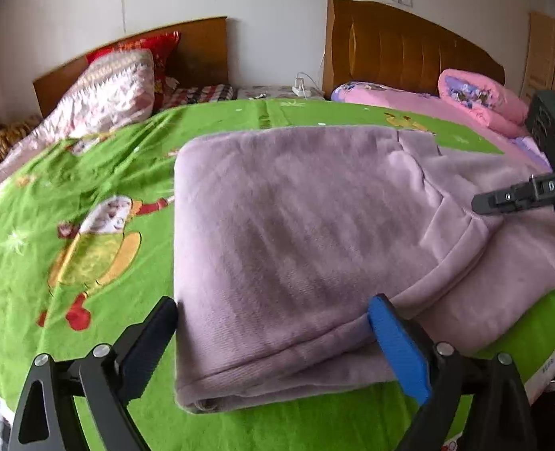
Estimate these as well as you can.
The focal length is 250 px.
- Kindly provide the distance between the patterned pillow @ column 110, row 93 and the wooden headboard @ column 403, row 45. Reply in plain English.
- I'd say 1.700 m.
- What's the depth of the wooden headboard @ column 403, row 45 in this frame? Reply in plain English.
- The depth is 1.127 m.
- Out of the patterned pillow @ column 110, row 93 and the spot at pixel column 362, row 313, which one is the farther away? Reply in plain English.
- The patterned pillow @ column 110, row 93 is deeper.
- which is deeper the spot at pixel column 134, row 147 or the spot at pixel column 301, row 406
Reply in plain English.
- Probably the spot at pixel column 134, row 147.
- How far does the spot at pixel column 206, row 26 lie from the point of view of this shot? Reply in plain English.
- I'd estimate 1.065 m.
